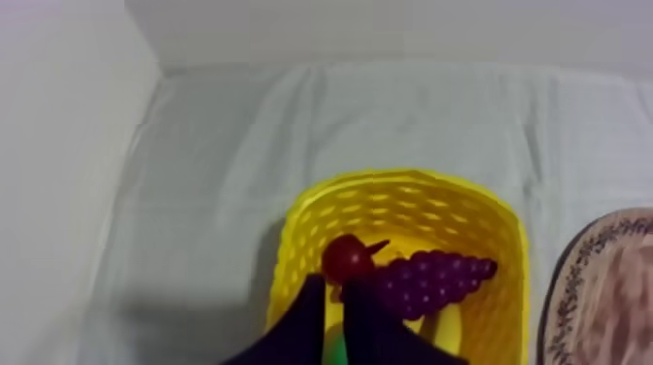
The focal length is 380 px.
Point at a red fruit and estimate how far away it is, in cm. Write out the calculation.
Position in the image: (348, 262)
Opposite edges: (322, 255), (374, 264)
Span in pixels = √((374 - 322)² + (264 - 255)²) = 53 px
Physical span ≈ 4.8 cm
Distance = focal length × physical span / span in pixels = 380 × 4.8 / 53 = 34.4 cm
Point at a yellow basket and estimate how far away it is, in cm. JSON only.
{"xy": [420, 208], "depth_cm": 32.7}
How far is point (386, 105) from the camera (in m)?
0.46
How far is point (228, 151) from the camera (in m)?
0.44
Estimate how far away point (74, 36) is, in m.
0.33
